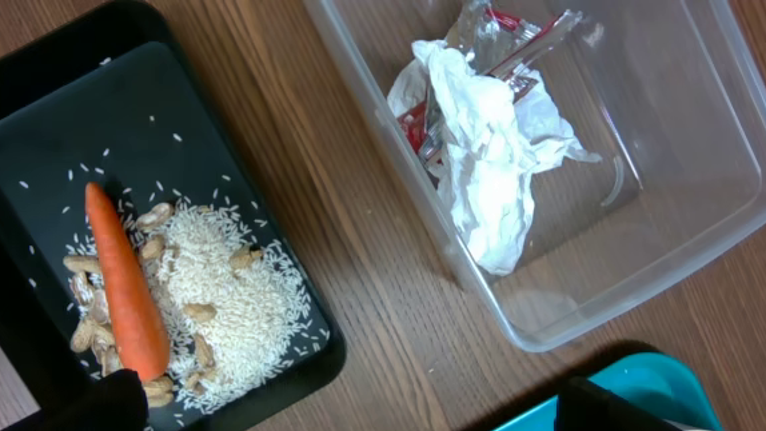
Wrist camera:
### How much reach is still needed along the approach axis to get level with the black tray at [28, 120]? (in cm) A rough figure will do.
about 23 cm

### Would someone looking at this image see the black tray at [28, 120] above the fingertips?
yes

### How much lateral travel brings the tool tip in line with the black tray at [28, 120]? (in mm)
219 mm left

